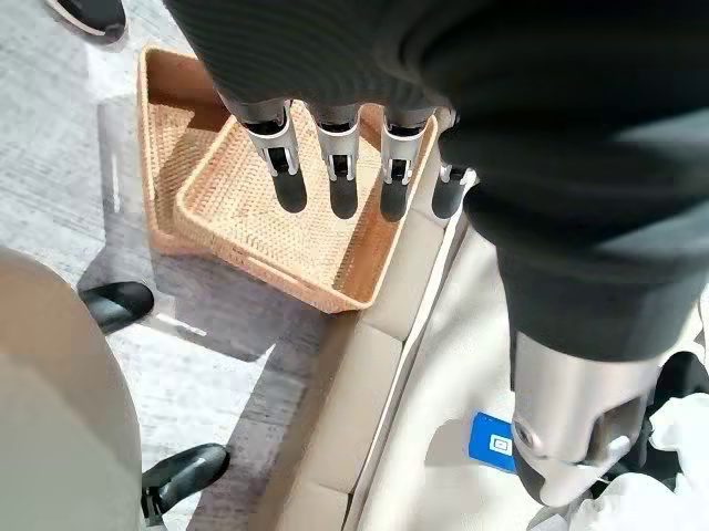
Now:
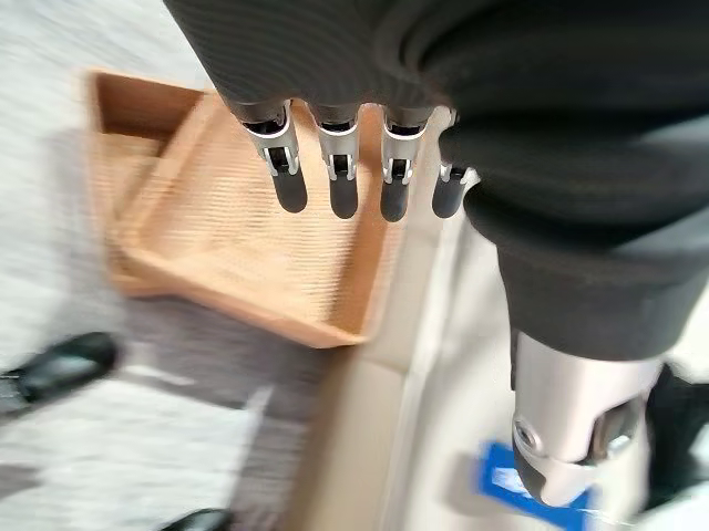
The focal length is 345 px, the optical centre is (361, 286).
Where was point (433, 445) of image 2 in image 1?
[419, 399]
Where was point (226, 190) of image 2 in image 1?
[257, 165]
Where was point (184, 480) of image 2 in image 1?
[198, 418]
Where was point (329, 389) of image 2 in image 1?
[332, 349]
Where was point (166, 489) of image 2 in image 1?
[183, 424]
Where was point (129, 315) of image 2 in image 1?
[161, 270]
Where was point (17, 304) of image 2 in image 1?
[64, 250]
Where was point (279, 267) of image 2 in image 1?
[297, 238]
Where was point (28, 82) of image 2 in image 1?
[82, 50]
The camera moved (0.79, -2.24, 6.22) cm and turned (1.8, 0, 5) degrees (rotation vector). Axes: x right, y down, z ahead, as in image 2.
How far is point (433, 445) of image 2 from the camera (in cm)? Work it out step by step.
Same point in image 1: (419, 399)
Lens distortion: small
Without the rotation = (419, 399) rotated by (-1.8, 0, -5) degrees = (430, 406)
Shift in y = 406 - 445 = -39 px
Pixels from centre = 406 - 286 = 120 px
Depth = (focal length · move down - pixels from centre · move ahead) / shift = (345 · (-2.24) - 120 · 6.22) / (-39) = (-772.8 - 746.4) / (-39) = -1519.2 / (-39) = 39.0 cm
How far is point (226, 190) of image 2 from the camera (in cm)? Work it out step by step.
Same point in image 1: (257, 165)
Lens distortion: small
Without the rotation = (257, 165) rotated by (-1.8, 0, -5) degrees = (248, 186)
Shift in x = 248 - 226 = 22 px
Pixels from centre = 248 - 361 = -113 px
Depth = (focal length · move right - pixels from centre · move ahead) / shift = (345 · 0.79 - (-113) · 6.22) / 22 = (272.55 - (-702.86)) / 22 = 975.41 / 22 = 44.3 cm
